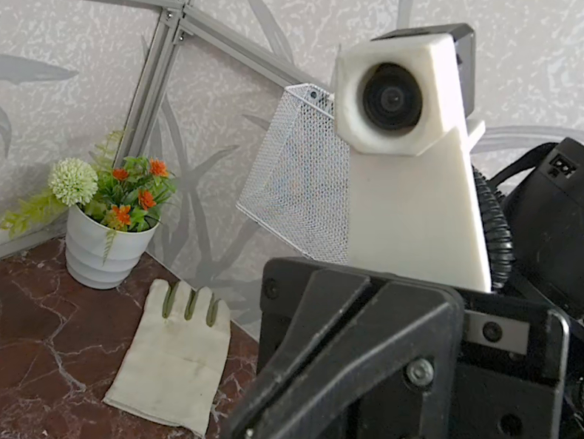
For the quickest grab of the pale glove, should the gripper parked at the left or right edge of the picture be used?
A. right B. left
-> B.
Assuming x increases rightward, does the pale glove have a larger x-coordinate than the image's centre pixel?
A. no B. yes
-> A.
